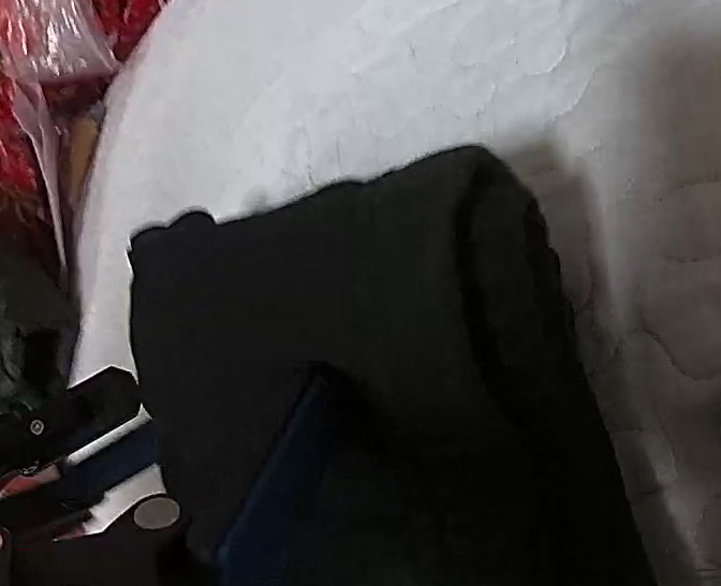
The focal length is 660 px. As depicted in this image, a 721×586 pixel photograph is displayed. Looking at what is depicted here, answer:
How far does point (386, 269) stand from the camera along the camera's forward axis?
13.3cm

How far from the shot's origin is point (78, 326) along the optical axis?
2.254 ft

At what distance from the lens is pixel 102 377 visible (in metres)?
0.218

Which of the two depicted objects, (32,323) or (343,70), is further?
(32,323)

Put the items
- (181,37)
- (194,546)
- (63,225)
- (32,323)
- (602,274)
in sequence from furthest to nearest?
1. (63,225)
2. (32,323)
3. (181,37)
4. (602,274)
5. (194,546)

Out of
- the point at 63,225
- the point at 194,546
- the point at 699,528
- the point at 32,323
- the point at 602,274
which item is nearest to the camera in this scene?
the point at 194,546

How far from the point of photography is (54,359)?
694mm

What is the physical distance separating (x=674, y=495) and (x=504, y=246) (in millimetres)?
59

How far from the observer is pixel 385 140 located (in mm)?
209

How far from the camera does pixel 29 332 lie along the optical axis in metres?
0.665

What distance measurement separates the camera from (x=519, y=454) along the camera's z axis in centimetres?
11.0

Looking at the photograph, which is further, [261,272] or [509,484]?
[261,272]

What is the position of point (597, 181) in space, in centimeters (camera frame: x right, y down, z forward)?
(5.2, -2.4, 13.7)

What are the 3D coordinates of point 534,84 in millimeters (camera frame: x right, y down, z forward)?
(43, -53, 157)

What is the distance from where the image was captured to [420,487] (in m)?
0.119

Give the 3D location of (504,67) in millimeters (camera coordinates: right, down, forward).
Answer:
(38, -61, 168)

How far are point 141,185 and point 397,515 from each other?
0.440 metres

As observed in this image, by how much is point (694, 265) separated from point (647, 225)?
1.4 cm

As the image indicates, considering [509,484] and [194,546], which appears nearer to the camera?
[194,546]

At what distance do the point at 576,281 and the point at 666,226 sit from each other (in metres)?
0.025

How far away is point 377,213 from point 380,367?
33 millimetres

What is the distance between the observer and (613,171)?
0.439 feet

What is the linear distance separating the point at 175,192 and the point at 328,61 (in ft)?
0.616
